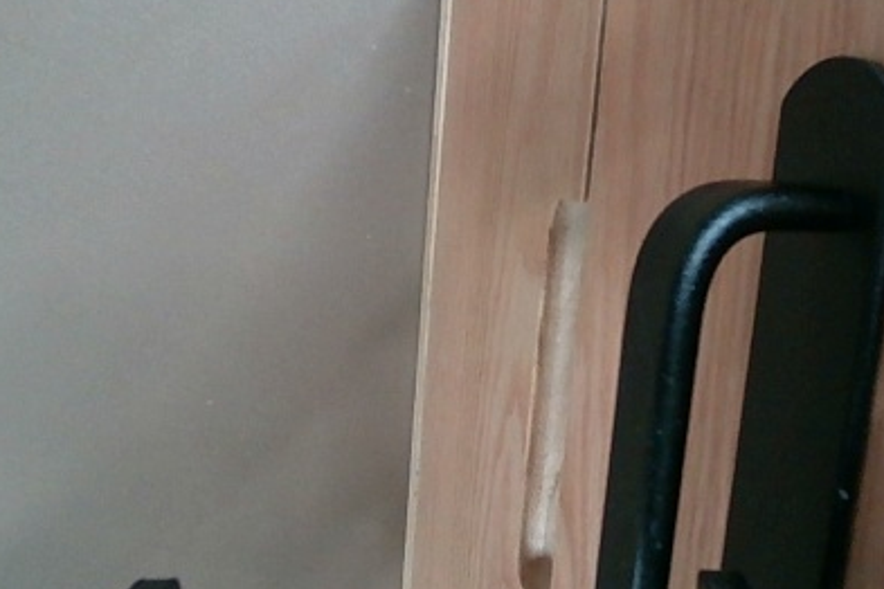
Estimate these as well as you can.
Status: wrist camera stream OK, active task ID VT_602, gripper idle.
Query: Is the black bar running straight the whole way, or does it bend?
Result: It bends, curving over near its top end.
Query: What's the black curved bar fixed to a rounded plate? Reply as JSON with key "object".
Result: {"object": "handle"}
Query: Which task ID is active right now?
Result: The active task ID is VT_602.
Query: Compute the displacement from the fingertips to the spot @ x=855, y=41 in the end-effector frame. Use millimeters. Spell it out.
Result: Seventy millimetres right, ninety-two millimetres up, eight millimetres back.
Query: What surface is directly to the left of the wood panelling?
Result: a plain grey surface
